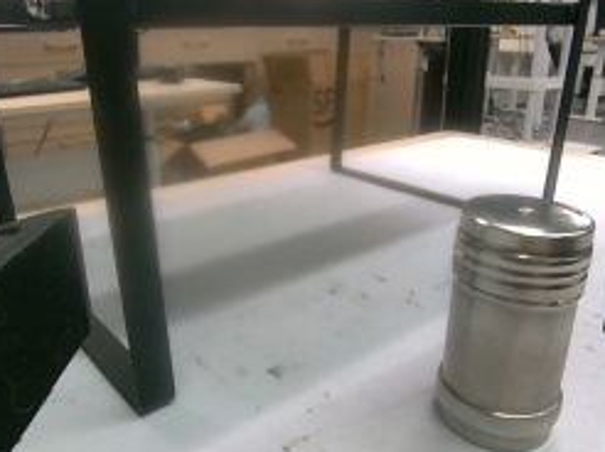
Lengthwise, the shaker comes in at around 8.6 cm.
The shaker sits 16.3 cm from the camera.
